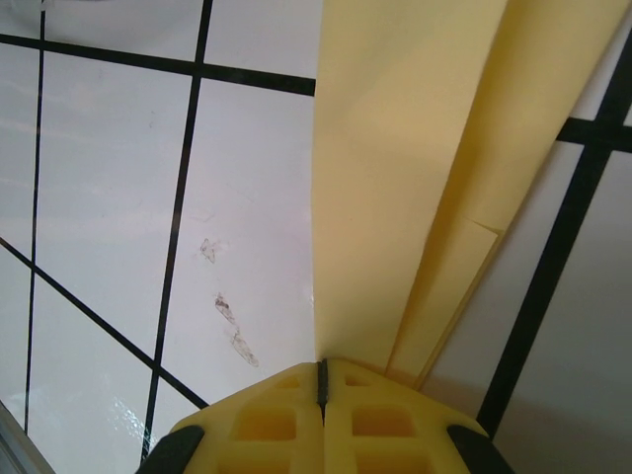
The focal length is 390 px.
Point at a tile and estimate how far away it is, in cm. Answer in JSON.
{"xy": [113, 118], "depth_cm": 13.8}
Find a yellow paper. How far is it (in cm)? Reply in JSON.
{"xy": [400, 68], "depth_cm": 7.7}
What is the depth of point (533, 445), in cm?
7.3
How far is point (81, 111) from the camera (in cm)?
14.9
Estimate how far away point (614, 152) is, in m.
0.062
